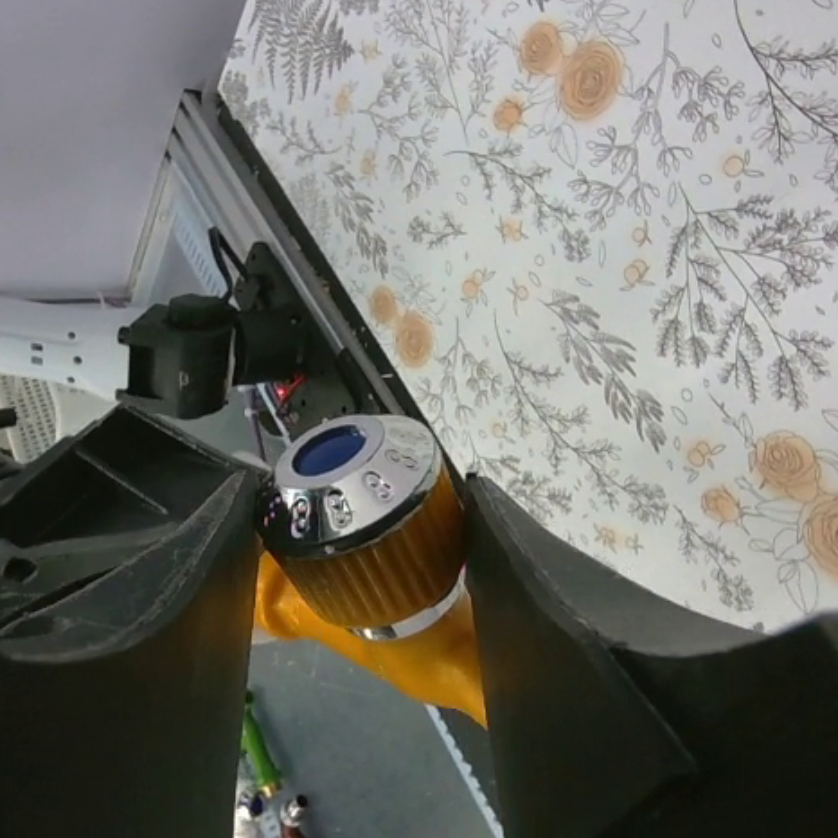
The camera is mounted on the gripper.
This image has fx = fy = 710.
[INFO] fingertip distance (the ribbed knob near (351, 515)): 0.023 m.
